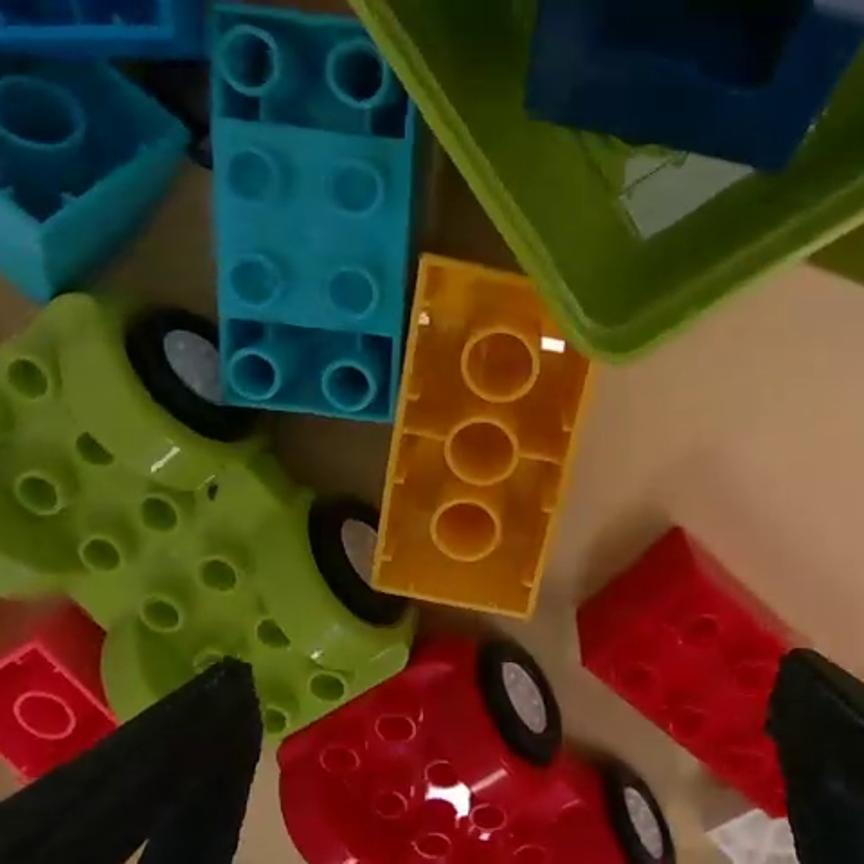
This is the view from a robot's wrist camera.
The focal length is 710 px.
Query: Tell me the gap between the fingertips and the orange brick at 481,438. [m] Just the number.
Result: 0.052
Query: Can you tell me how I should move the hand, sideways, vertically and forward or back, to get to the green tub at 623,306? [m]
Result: right by 0.015, then up by 0.045, then forward by 0.028
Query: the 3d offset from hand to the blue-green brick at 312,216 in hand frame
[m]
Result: left by 0.033, then up by 0.055, then forward by 0.049
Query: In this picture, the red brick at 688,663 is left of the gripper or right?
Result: right
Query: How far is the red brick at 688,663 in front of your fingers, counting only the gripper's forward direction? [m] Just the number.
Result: 0.043
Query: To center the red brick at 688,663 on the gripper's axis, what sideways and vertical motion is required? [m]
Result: right by 0.037, then down by 0.036
